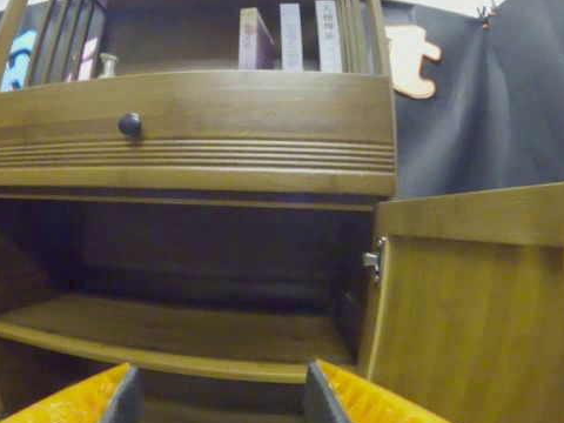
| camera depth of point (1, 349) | 42.2 cm. |
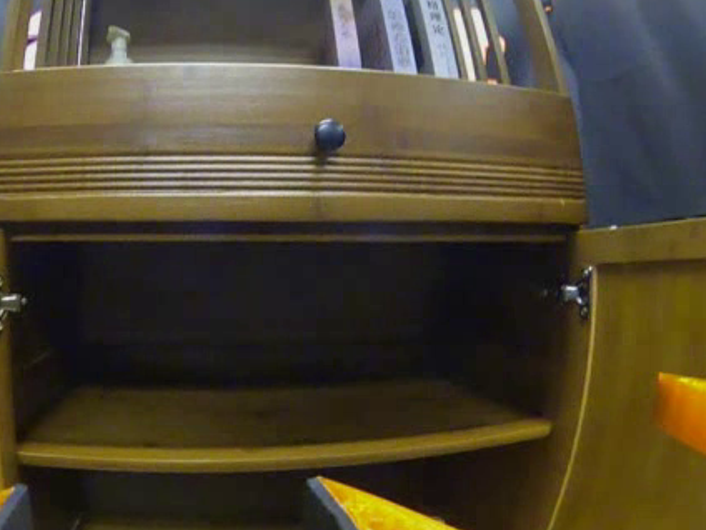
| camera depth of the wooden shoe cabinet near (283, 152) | 42.6 cm. |
